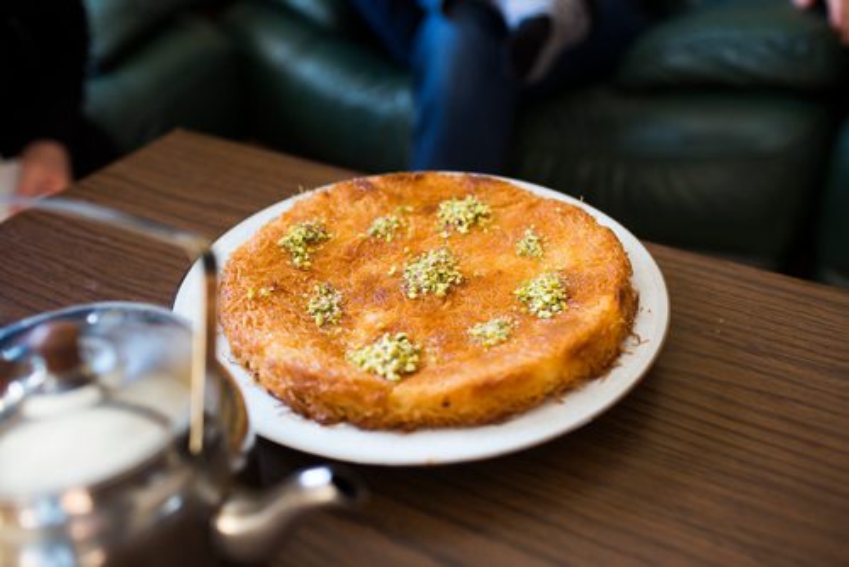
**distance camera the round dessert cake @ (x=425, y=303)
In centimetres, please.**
Around 74.9 cm.

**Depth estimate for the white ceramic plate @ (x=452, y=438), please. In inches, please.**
Around 26.3 in.

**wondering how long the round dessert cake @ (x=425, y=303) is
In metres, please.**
Around 0.253 m.

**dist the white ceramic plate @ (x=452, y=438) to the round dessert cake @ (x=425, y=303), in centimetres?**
Around 11.1 cm.

